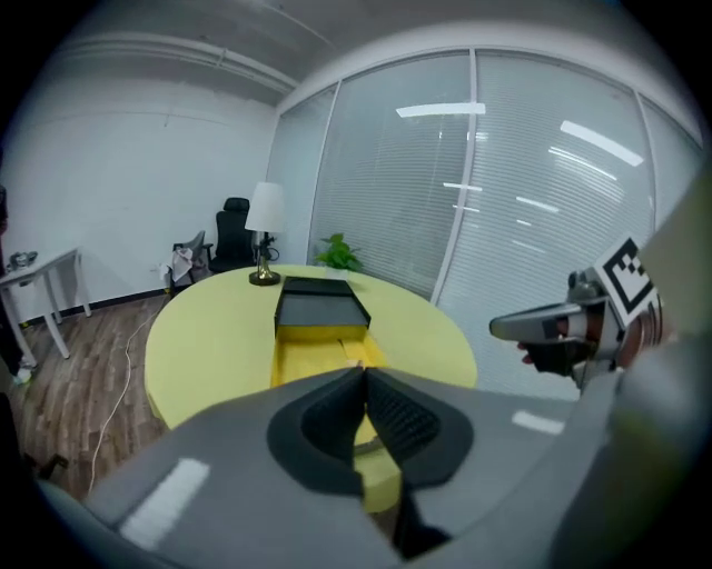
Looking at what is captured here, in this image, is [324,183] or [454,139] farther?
[324,183]

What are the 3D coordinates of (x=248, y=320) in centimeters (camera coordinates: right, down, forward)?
(-28.1, 9.4, 38.1)

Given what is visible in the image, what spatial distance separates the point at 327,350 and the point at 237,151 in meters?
2.576

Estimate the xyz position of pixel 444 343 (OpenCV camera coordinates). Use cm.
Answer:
(25.3, 17.6, 44.6)

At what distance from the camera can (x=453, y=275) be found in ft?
2.552

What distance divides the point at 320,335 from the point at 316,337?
0.012m

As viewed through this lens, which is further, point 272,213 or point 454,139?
point 454,139

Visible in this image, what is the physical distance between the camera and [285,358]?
0.290 m

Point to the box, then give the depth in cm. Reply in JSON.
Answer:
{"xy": [320, 306], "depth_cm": 41.1}

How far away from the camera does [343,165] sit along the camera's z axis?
1.060m

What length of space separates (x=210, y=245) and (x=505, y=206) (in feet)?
8.262

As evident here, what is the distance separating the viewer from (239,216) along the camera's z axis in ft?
5.626

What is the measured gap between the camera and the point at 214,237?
1.683 m

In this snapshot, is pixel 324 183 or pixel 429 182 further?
pixel 324 183

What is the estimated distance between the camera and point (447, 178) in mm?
702

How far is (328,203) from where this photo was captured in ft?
3.906

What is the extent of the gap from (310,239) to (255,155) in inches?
64.46

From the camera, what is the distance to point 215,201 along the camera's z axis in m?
1.552
